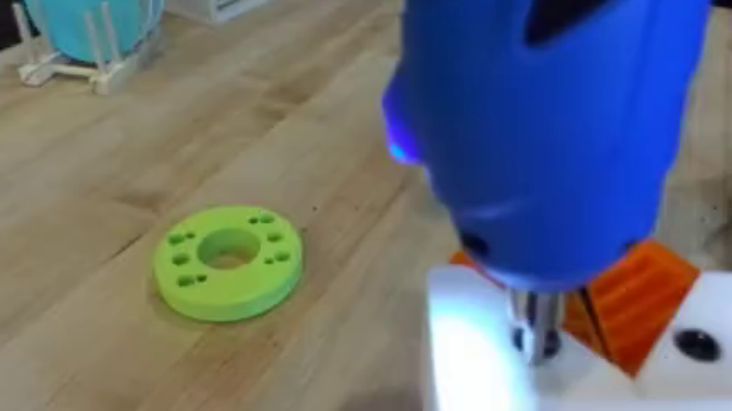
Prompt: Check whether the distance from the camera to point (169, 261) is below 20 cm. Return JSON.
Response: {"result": false}

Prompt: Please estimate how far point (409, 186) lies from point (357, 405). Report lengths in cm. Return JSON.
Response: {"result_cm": 19.8}

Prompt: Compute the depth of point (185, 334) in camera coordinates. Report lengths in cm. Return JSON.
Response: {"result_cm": 36.8}

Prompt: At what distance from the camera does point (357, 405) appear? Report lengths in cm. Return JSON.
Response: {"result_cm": 33.2}

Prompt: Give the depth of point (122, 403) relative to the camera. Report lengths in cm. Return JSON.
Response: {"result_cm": 33.3}

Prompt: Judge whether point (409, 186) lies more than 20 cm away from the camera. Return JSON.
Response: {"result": true}

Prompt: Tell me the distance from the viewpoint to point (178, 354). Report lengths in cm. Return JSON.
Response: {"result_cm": 35.7}

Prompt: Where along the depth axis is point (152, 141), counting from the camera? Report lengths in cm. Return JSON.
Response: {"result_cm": 52.6}

